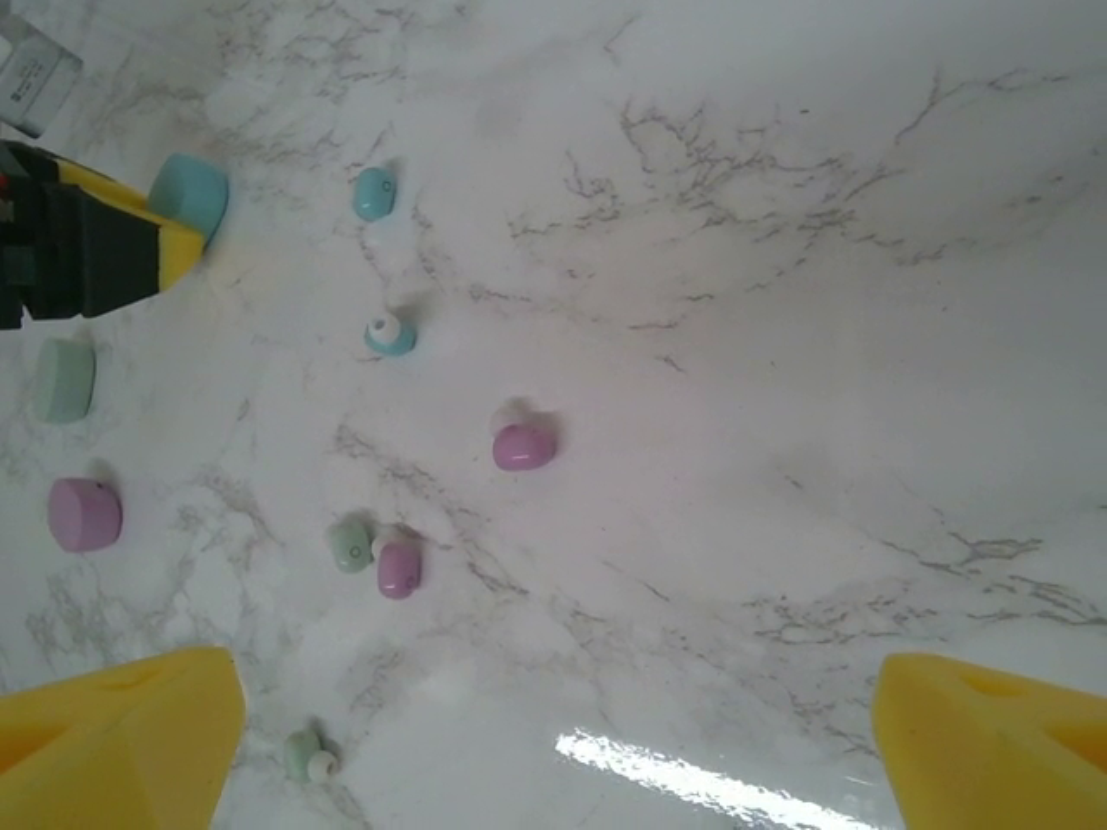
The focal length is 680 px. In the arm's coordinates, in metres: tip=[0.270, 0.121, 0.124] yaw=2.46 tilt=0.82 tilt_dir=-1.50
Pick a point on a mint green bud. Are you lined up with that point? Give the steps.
Mint green bud: pixel (353, 547)
Going straight down, the gripper lands at: (803, 582)
Gap right in the picture ≈ -0.178 m
Gap up in the picture ≈ 0.002 m
Picture right, in the arm's axes = (cos(yaw), sin(yaw)) = (cos(2.46), sin(2.46)) = (-0.777, 0.630)
Picture up, in the arm's axes = (-sin(yaw), cos(yaw)) = (-0.630, -0.777)
Move = gap right × picture right + gap up × picture up = -0.178 × (-0.777, 0.630) + 0.002 × (-0.630, -0.777) = (0.137, -0.114) m
Target = tip + move = (0.270, 0.121) + (0.137, -0.114) = (0.407, 0.007) m
Distance to move = √(0.137² + (-0.114)²) = 0.178 m
Lined up (within 0.02 m)? 0.178 ≥ 0.02, so no
